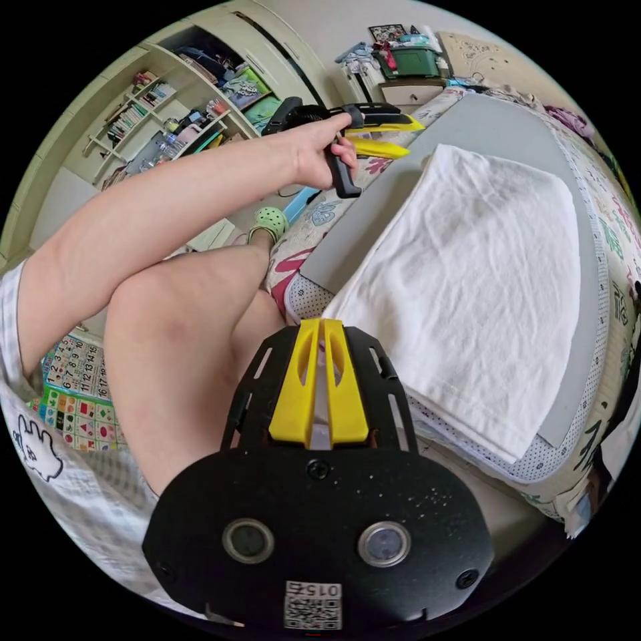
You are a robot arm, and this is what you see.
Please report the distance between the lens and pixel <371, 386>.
Roughly 8 cm
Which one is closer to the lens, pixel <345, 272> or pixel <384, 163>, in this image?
Pixel <345, 272>
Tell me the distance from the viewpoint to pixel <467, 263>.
Roughly 20 cm
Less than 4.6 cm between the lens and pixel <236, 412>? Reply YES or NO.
NO
